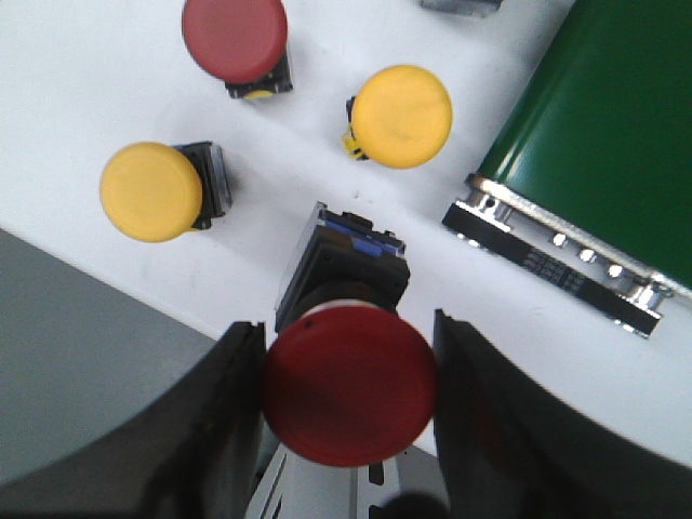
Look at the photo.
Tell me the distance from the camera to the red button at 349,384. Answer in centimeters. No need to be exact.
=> Roughly 11 centimetres
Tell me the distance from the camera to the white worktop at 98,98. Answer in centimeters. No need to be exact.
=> Roughly 27 centimetres
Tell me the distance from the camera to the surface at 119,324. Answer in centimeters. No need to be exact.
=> Roughly 110 centimetres
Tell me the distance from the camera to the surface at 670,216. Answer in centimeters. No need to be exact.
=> Roughly 21 centimetres
